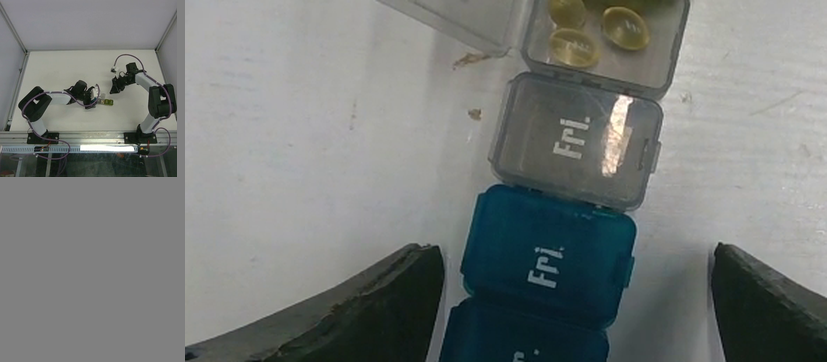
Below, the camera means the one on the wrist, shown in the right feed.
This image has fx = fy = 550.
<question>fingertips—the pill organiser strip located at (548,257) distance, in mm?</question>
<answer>approx. 19 mm</answer>
